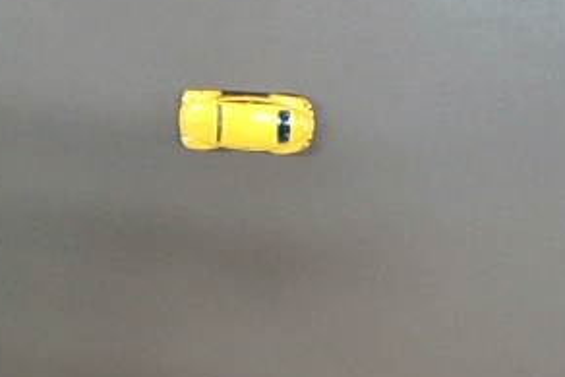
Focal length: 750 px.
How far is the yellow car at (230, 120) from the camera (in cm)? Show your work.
True span ≈ 10.2 cm
Endpoints: (178, 118), (314, 125)
Span in the image = √((314 - 178)² + (125 - 118)²) = 136 px
Depth = focal length · true span / span in the image = 750 · 10.2 / 136 = 56.2 cm
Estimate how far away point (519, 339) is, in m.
0.611
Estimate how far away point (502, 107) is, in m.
0.584
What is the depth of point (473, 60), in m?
0.580
